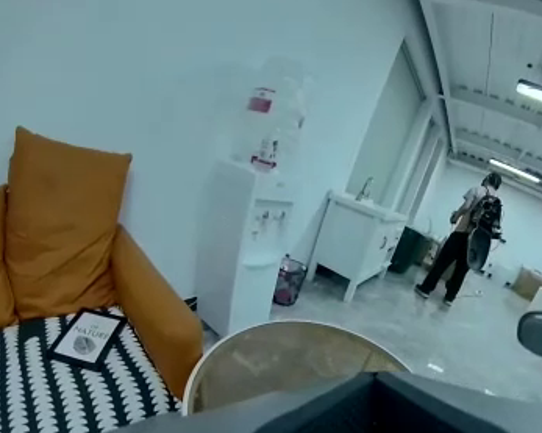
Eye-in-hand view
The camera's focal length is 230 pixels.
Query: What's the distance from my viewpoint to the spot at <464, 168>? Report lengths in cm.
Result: 356.2 cm
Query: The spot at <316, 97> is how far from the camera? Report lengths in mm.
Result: 1354 mm
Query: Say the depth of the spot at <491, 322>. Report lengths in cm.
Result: 164.8 cm
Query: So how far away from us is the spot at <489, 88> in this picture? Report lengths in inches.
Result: 76.8 in
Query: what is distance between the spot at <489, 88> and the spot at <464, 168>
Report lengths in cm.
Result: 209.3 cm
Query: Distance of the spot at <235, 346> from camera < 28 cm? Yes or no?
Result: no
